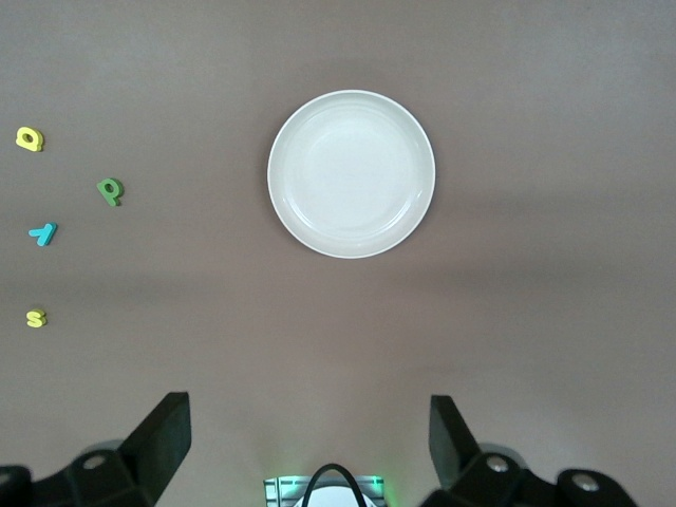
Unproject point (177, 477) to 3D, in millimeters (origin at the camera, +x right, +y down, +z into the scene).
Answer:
(-269, 368, 669)

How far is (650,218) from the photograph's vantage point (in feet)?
1.731

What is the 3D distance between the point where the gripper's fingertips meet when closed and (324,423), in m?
0.511

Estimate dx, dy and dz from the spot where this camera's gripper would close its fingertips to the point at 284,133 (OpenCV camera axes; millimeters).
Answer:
(-54, -199, 305)

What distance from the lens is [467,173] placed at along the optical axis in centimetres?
50.6

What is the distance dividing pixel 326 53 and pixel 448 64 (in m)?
0.139

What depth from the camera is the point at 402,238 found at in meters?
0.508

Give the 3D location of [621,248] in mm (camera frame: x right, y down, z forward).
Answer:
(375, -9, 541)

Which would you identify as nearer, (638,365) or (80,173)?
(80,173)

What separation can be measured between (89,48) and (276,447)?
60.1cm

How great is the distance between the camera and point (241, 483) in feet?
2.211

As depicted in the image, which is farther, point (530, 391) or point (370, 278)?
point (530, 391)

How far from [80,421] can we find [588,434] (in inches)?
31.50

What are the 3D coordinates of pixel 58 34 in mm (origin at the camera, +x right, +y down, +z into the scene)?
(-313, -245, 450)

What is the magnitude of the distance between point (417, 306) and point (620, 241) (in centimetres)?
28.1

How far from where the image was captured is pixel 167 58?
45.9cm

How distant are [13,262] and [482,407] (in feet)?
2.287

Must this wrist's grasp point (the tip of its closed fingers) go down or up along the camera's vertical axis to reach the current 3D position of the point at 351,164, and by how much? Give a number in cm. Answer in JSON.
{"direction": "up", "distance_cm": 17.0}

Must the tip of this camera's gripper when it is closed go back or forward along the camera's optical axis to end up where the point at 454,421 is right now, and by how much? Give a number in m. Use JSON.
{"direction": "back", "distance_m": 0.038}

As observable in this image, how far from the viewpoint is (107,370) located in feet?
1.960

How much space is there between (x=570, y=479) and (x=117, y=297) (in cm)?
58.6

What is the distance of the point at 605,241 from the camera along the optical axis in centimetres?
53.7

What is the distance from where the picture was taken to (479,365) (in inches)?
23.63

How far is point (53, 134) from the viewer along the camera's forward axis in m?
0.485

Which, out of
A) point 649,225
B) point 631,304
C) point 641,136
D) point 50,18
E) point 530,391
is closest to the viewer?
point 50,18

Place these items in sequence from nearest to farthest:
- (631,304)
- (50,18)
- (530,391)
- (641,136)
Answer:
1. (50,18)
2. (641,136)
3. (631,304)
4. (530,391)
